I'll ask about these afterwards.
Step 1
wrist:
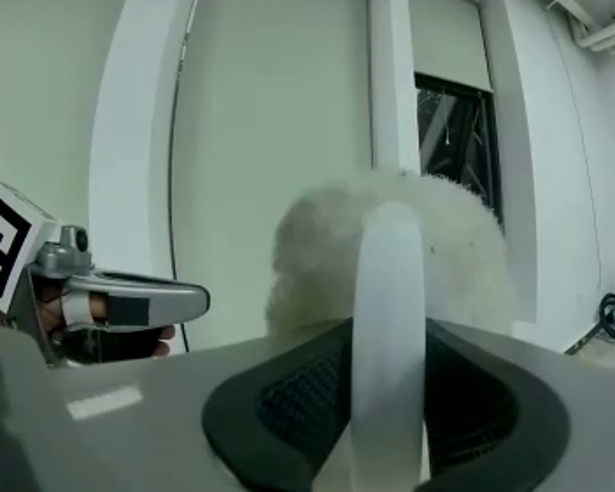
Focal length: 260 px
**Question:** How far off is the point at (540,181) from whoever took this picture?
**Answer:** 103.4 centimetres

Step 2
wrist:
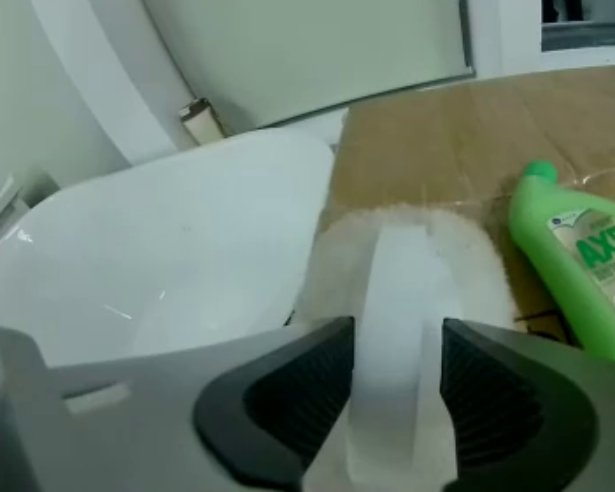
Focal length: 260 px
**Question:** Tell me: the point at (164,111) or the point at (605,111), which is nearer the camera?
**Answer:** the point at (605,111)

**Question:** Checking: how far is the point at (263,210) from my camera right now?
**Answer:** 69.4 centimetres

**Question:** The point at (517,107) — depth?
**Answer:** 23.1 centimetres

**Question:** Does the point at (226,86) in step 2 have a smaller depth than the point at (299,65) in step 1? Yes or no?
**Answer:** yes

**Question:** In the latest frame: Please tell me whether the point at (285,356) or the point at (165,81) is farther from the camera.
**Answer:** the point at (165,81)

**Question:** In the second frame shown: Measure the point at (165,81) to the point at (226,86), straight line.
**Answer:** 17.8 centimetres

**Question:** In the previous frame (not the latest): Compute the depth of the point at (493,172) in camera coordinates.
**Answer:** 126.2 centimetres

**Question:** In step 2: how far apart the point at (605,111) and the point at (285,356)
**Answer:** 40.6 centimetres

